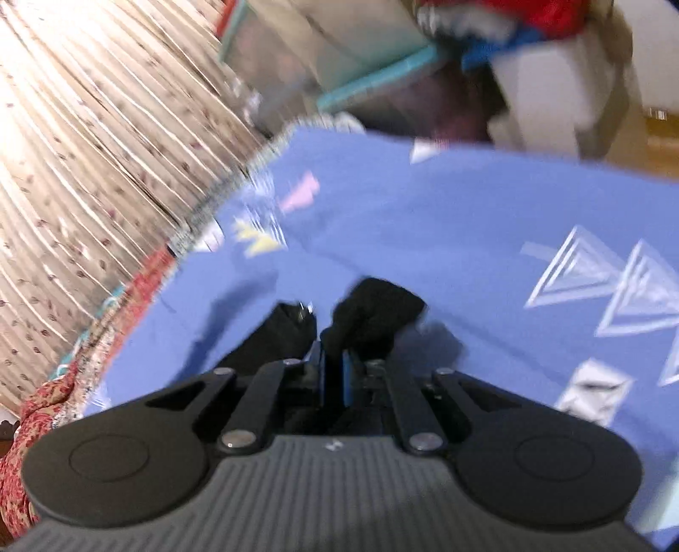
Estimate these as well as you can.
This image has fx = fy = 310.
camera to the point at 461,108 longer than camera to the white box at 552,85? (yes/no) Yes
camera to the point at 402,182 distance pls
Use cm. It's about 43.3 cm away.
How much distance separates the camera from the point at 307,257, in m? 0.471 m or so.
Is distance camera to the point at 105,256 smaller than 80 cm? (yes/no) No
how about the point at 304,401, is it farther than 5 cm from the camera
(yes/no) Yes
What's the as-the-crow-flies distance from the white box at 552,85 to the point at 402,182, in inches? Approximately 10.3 in.
